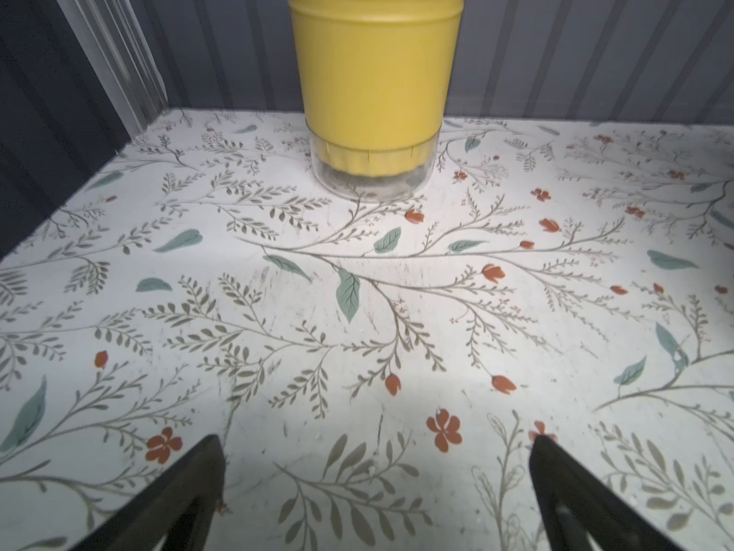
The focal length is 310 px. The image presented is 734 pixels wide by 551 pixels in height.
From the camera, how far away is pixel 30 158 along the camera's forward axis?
28.7 centimetres

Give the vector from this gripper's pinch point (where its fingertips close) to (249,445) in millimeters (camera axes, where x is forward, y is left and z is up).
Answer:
(47, 56, -22)

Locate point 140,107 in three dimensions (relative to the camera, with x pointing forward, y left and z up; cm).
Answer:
(39.3, 28.4, 19.7)

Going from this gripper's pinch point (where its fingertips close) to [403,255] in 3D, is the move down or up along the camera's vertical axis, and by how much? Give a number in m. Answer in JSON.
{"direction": "up", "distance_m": 0.063}

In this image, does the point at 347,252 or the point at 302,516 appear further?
the point at 347,252

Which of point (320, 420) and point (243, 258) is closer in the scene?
point (320, 420)

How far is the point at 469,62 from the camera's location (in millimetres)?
360

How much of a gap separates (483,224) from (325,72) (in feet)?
0.491

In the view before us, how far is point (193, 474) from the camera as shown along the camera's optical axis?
0.267 ft

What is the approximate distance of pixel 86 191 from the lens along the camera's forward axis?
0.267m

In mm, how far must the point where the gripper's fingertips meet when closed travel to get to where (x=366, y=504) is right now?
51

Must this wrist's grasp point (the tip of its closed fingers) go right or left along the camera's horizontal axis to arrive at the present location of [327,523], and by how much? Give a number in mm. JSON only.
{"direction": "left", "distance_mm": 18}

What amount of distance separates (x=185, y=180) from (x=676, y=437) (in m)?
0.368

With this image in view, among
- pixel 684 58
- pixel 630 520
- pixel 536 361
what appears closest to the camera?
pixel 630 520

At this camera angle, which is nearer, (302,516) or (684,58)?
(302,516)

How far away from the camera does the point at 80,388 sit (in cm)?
16.0

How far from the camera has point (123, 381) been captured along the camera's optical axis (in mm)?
162

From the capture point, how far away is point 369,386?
0.159 m

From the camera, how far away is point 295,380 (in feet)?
0.530

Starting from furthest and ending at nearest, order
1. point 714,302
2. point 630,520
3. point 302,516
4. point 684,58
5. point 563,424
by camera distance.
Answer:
1. point 684,58
2. point 714,302
3. point 563,424
4. point 302,516
5. point 630,520

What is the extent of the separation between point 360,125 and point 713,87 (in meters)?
0.471

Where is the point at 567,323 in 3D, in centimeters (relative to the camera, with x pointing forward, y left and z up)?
(18.3, -12.0, -2.7)

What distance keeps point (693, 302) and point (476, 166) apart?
0.185 m

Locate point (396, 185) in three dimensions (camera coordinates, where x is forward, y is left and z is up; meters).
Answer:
(0.241, -0.023, 0.066)

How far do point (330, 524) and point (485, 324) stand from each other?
0.122m

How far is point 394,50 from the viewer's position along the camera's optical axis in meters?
0.168

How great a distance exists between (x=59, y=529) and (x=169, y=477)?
9.9cm
